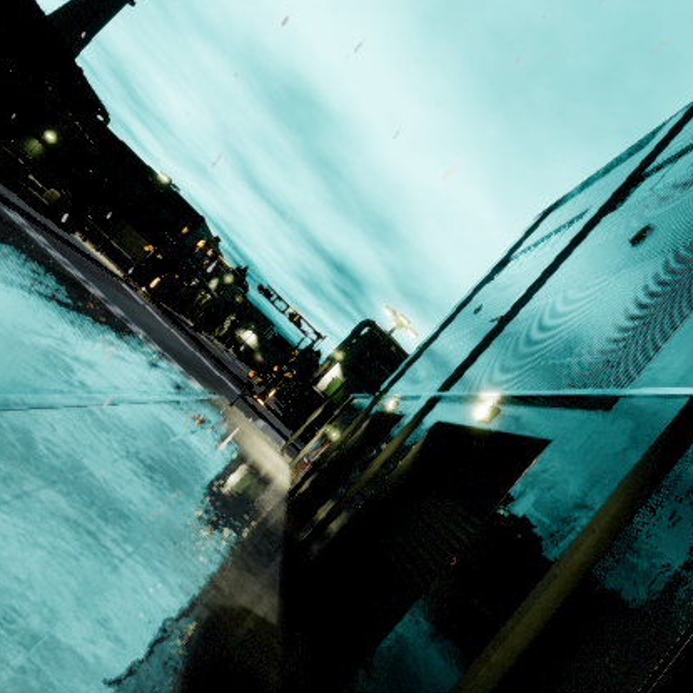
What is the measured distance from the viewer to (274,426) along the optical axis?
42.7m

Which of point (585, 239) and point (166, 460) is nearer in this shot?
point (166, 460)

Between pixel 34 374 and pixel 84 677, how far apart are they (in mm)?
7188

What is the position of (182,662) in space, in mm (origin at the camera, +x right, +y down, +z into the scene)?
(-1675, 3224, 5391)

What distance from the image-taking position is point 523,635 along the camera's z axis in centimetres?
395

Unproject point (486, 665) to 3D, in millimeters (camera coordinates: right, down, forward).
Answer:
(1024, 2339, 3903)

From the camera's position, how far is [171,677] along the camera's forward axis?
504cm

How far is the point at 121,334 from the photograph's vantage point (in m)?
22.1

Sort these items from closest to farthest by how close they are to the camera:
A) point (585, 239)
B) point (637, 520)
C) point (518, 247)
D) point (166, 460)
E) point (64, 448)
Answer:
point (637, 520)
point (64, 448)
point (166, 460)
point (585, 239)
point (518, 247)

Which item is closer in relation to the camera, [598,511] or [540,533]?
[598,511]

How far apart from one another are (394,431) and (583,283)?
5.18m

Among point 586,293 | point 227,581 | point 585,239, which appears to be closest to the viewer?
point 227,581

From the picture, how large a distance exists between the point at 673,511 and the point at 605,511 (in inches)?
18.2

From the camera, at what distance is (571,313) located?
365 inches

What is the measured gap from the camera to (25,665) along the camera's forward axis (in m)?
3.82

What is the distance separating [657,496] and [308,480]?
1633 cm

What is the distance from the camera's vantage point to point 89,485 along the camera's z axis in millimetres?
7130

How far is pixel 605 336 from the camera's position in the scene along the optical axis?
728 centimetres

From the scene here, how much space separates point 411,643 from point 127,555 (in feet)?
11.4

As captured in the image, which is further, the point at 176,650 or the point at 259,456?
the point at 259,456

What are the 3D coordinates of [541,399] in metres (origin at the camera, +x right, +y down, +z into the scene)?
(2.51, 0.69, 6.91)

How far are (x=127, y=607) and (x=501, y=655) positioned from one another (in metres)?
3.75

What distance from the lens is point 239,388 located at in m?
52.4
